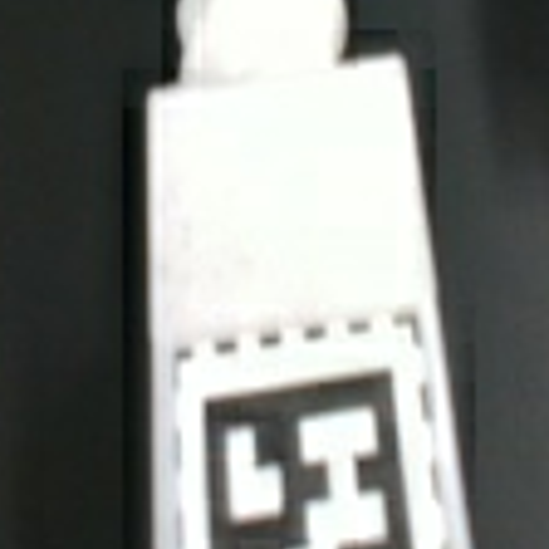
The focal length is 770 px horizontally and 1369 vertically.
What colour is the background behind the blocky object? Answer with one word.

Black

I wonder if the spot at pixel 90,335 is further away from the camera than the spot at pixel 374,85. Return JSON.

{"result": true}

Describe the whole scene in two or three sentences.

A blocky white object with a narrower rounded end at the top is seen close up against a dark, plain background. A square black-and-white marker with a dashed border is on its lower part, cut off by the bottom of the photo. The image is quite blurry.

